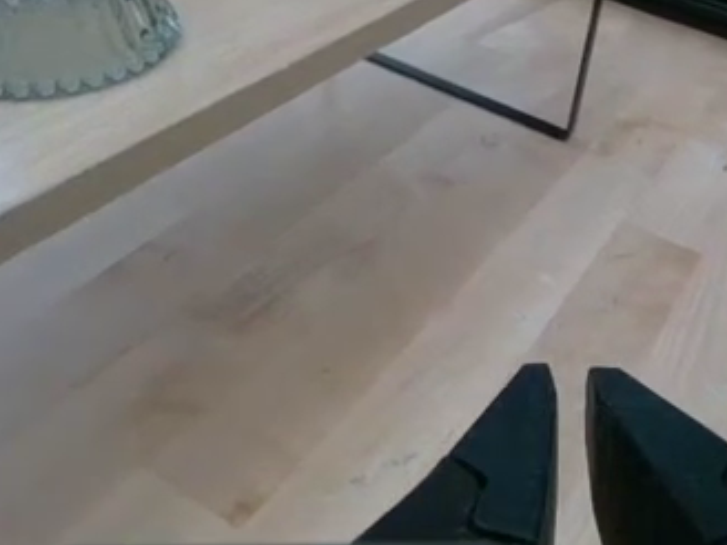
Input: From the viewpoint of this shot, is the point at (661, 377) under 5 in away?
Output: no
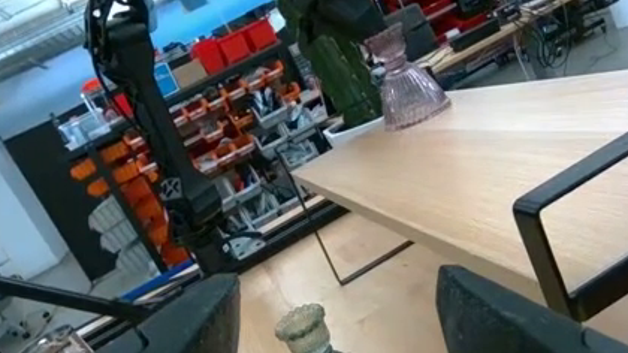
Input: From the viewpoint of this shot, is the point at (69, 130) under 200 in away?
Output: yes
